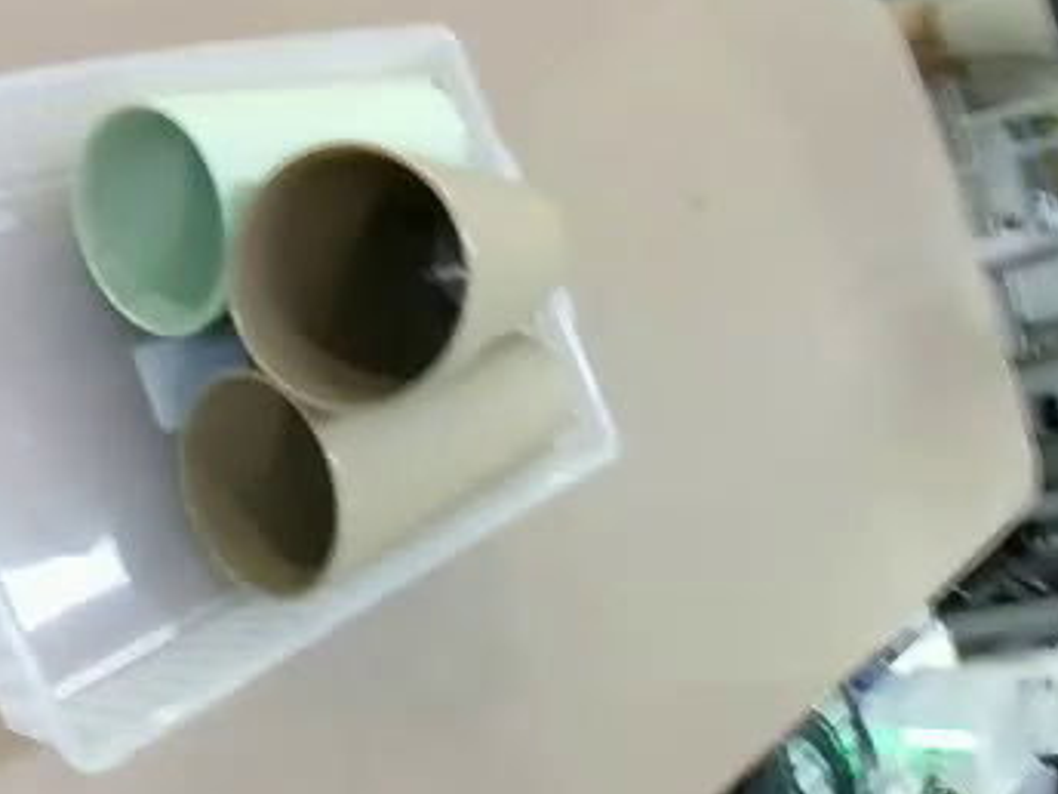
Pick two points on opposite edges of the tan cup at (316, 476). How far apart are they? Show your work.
Actual size: about 15.1 cm
Endpoints: (186, 494), (546, 446)
Apparent size = sqrt((546 - 186)^2 + (494 - 446)^2) = 363 px
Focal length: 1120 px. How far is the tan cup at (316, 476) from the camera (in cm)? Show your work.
Depth = focal length * actual size / apparent size = 1120 * 15.1 / 363 = 46.6 cm
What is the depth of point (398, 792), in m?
0.46
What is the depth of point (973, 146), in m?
3.85
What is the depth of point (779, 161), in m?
0.82
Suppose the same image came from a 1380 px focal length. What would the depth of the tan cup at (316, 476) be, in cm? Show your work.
Depth = focal length * actual size / apparent size = 1380 * 15.1 / 363 = 57.4 cm
